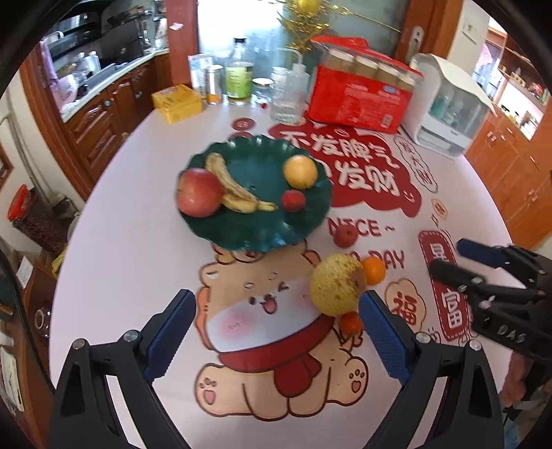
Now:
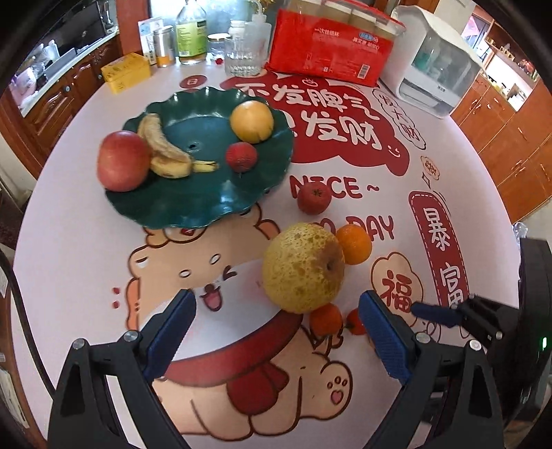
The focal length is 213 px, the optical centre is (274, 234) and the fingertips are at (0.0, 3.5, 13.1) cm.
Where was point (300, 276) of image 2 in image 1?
[339, 287]
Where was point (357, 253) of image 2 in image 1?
[375, 277]
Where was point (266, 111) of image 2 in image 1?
[312, 166]
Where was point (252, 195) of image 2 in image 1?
[302, 231]
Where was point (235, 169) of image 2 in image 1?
[288, 210]
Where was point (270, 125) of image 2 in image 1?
[315, 177]
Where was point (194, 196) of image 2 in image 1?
[256, 228]
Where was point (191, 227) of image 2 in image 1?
[255, 251]
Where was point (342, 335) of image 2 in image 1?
[362, 336]
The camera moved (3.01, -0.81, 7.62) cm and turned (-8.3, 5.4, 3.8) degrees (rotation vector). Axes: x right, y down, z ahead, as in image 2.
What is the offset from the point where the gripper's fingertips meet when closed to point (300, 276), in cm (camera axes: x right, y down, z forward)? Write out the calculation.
Match in image 1: (339, 287)
Lens distortion: too large to triangulate
Depth by eye ≈ 13.9 cm
Right of the camera = (x − centre x) × depth / focal length = (300 − 274) × 13.9 / 213 = 1.7 cm
Down from the camera = (y − centre y) × depth / focal length = (276 − 234) × 13.9 / 213 = 2.7 cm
Offset = (right, down, depth) − fingertips = (1.7, 2.7, 13.9) − (0.0, 3.5, 13.1) = (1.7, -0.8, 0.8) cm
Between the fingers? maybe
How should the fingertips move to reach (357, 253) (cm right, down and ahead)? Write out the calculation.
Match in image 1: (375, 277)
Lens distortion: too large to triangulate
Depth by eye ≈ 18.3 cm
Right of the camera ≈ 7.5 cm
Down from the camera ≈ 1.7 cm
Offset = (right, down, depth) − fingertips = (7.5, 1.7, 18.3) − (0.0, 3.5, 13.1) = (7.5, -1.8, 5.2) cm
Between the fingers? no
